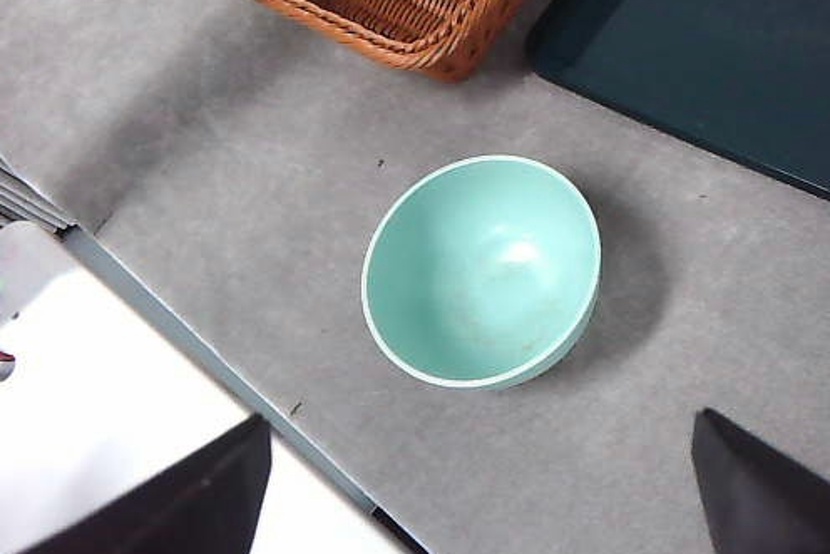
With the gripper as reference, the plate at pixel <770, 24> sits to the right.
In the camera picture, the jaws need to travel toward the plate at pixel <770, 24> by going up.
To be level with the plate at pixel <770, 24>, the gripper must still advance 333 mm.
